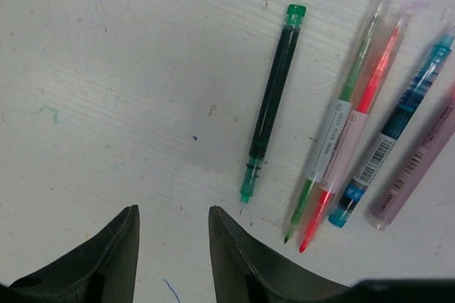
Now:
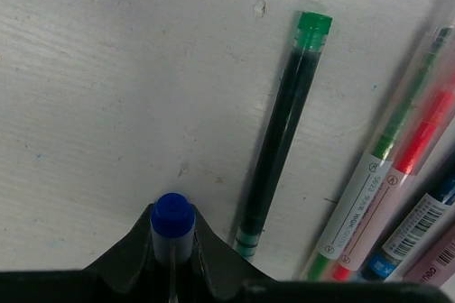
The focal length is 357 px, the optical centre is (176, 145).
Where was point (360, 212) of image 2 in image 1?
[332, 141]
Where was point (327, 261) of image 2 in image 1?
[311, 183]
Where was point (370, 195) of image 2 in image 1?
[338, 128]
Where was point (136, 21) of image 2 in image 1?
[191, 9]
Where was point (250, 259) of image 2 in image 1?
[255, 181]
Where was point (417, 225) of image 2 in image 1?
[374, 156]
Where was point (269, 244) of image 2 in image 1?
[270, 175]
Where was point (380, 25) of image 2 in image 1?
[338, 15]
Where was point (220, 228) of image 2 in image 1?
[235, 159]
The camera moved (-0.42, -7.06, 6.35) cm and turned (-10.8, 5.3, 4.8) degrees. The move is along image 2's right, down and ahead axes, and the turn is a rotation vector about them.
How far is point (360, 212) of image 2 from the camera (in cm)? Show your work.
Same point in image 1: (332, 141)
Lens distortion: small
Without the rotation = (332, 141) rotated by (10.8, -5.3, -4.8) degrees = (293, 62)
Disparity in y = 62 - 212 = -150 px
Pixels from centre = 62 - 145 = -83 px
Depth = (focal length * move down - pixels from centre * move ahead) / disparity = (357 * (-7.06) - (-83) * 6.35) / (-150) = (-2520.42 - (-527.05)) / (-150) = -1993.37 / (-150) = 13.3 cm
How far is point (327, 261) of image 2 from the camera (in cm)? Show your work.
Same point in image 1: (311, 183)
Lens distortion: small
Without the rotation = (311, 183) rotated by (10.8, -5.3, -4.8) degrees = (274, 106)
Disparity in y = 106 - 261 = -155 px
Pixels from centre = 106 - 145 = -39 px
Depth = (focal length * move down - pixels from centre * move ahead) / disparity = (357 * (-7.06) - (-39) * 6.35) / (-155) = (-2520.42 - (-247.65)) / (-155) = -2272.77 / (-155) = 14.7 cm
